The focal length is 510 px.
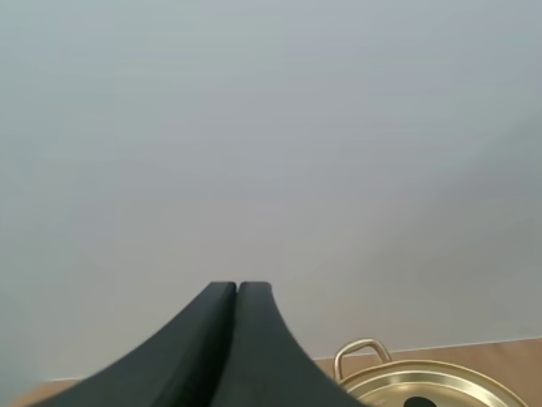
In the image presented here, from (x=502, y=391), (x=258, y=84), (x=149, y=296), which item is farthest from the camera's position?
(x=149, y=296)

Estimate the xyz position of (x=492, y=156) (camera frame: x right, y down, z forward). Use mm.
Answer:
(221, -47, 495)

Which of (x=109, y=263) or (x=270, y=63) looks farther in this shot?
(x=109, y=263)

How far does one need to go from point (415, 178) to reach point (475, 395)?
0.678 ft

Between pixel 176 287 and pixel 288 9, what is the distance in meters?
0.31

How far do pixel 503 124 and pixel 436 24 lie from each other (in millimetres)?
120

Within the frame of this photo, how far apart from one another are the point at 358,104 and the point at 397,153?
6.5 cm

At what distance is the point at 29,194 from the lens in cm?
53.0

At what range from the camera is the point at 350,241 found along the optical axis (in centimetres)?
53.7

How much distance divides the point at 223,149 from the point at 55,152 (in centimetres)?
16.6

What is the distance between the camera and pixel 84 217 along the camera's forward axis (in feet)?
1.77

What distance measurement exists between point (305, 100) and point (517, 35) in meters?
0.20

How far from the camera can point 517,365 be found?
0.53 m

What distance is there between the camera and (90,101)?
0.49 meters

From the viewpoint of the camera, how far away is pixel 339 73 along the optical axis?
0.47 metres

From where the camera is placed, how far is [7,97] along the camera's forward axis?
1.606ft

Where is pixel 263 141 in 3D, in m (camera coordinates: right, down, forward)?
(-0.007, -0.061, 0.498)

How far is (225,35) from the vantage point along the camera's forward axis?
1.504ft

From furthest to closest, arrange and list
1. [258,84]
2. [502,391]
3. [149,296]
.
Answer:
[149,296] > [258,84] > [502,391]

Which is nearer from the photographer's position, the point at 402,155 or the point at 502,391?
the point at 502,391

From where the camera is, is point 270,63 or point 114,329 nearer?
point 270,63

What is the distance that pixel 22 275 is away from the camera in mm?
568

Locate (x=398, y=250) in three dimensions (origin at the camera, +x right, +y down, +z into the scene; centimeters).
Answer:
(13.5, 5.0, 53.8)
